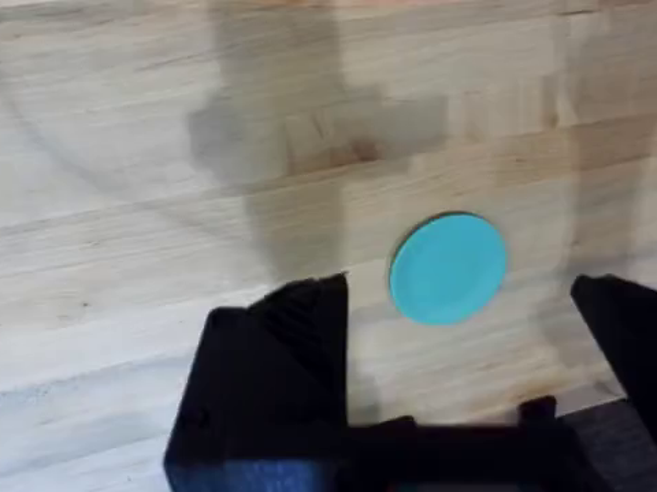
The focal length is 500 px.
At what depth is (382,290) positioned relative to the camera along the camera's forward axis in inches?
18.20

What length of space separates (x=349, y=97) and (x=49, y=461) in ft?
1.373

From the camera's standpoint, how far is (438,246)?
0.449 metres

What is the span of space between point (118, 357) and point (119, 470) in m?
0.133

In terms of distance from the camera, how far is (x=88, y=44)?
0.333m

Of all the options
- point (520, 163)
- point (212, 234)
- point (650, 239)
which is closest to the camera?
point (212, 234)

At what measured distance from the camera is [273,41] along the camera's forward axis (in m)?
0.355

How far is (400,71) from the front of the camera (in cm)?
38.2

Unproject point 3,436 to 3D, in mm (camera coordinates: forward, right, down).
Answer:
(442, -281, 166)

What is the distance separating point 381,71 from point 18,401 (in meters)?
0.404

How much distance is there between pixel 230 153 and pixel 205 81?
54 millimetres

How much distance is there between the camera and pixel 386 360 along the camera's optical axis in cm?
49.9

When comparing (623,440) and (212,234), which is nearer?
(212,234)

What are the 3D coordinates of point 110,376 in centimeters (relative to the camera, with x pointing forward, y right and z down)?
(43.9, -18.9, 11.3)

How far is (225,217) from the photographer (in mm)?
401

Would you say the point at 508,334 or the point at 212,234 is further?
the point at 508,334

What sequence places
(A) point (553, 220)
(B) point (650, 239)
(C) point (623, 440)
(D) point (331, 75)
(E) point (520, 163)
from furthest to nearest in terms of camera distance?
(C) point (623, 440) > (B) point (650, 239) > (A) point (553, 220) > (E) point (520, 163) > (D) point (331, 75)

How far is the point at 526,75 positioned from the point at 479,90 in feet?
0.137

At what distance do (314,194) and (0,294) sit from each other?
0.824 feet

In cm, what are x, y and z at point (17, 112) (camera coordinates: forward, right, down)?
(34.1, -20.7, -8.9)

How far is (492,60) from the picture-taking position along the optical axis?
15.48 inches

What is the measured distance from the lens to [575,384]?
1.889ft

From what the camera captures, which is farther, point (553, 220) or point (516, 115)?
point (553, 220)
